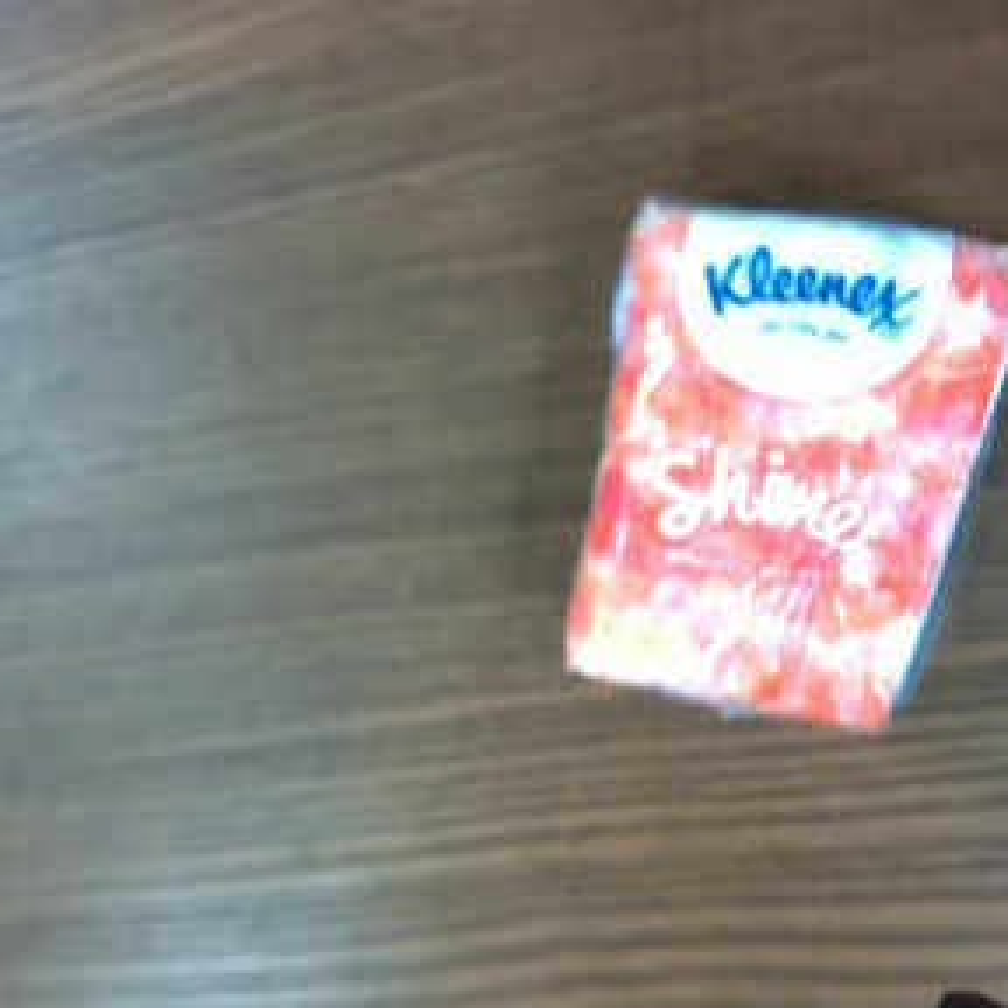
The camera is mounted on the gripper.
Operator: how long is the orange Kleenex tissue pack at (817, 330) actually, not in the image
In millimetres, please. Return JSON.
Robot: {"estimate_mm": 74}
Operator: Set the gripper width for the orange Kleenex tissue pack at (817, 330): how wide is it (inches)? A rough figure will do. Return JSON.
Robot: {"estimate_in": 2}
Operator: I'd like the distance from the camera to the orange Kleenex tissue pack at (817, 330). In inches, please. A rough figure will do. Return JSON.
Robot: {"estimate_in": 6}
